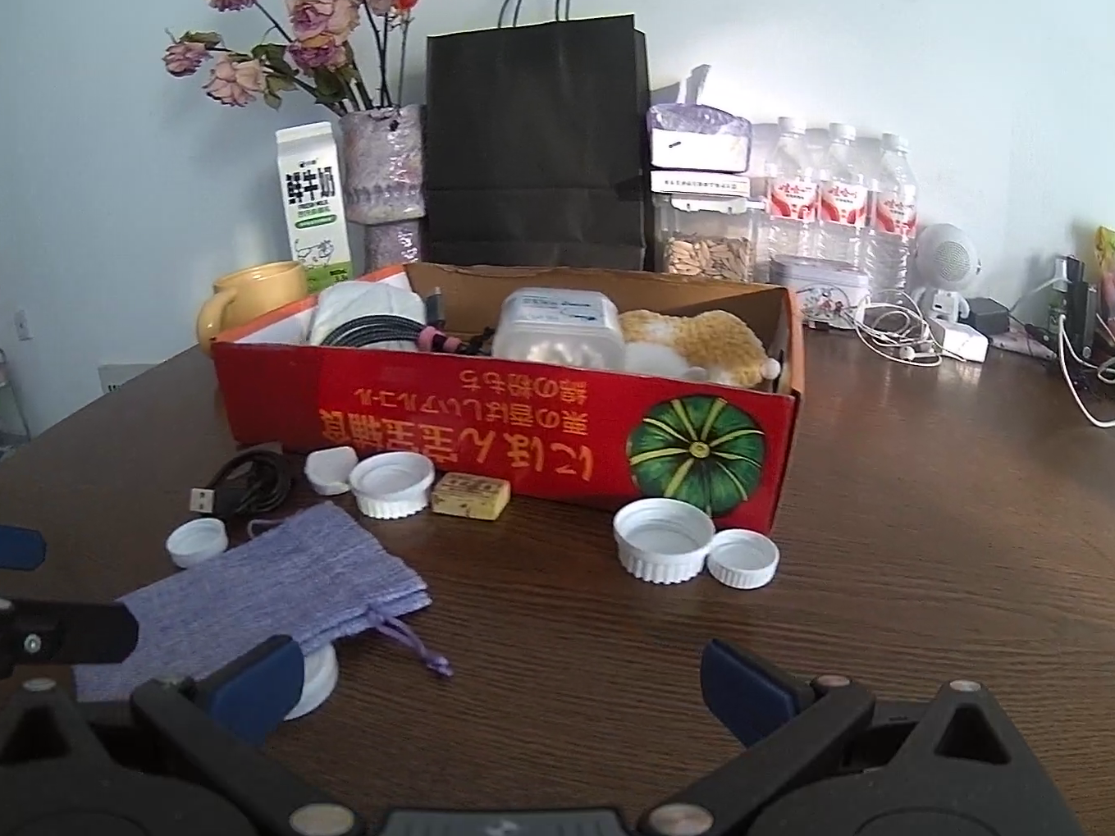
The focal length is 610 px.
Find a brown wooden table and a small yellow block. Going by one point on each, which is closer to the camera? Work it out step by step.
Brown wooden table: at (953, 528), depth ≈ 25.4 cm
Small yellow block: at (469, 495), depth ≈ 28.4 cm
Depths: 25.4 < 28.4
Closer to the camera: brown wooden table
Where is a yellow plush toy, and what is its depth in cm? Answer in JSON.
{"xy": [700, 337], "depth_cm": 34.3}
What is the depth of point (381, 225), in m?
0.695
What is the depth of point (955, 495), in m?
0.279
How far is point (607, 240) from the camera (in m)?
0.614
